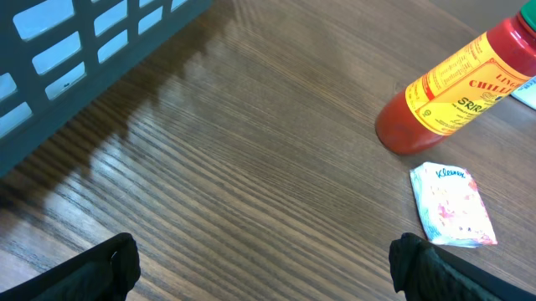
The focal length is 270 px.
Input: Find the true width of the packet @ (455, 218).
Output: That'd be about 5.8 centimeters.
